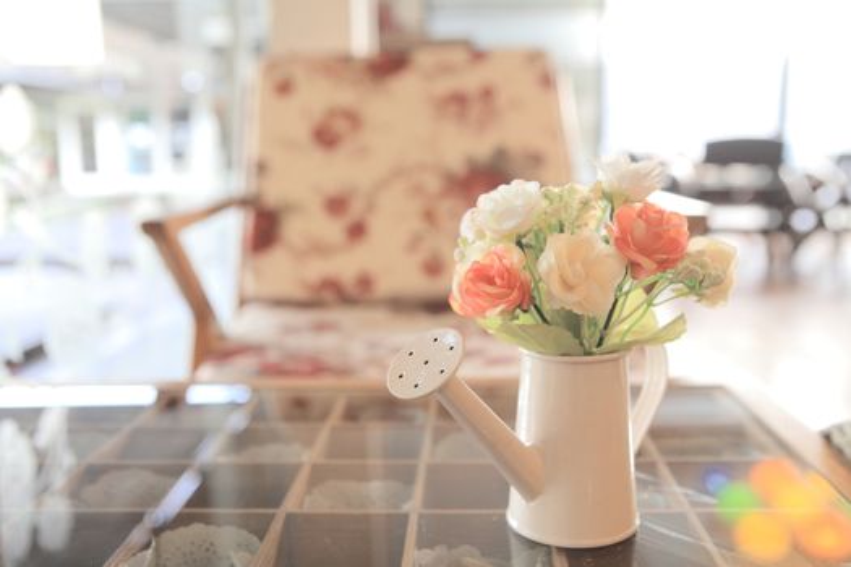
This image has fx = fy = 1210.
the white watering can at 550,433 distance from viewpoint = 87.6 centimeters.
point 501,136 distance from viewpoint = 191.7 centimeters.
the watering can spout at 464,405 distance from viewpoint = 84.7 centimeters.
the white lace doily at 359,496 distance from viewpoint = 99.9 centimeters.
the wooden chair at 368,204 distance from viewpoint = 190.7 centimeters.
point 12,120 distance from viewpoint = 224.9 centimeters.
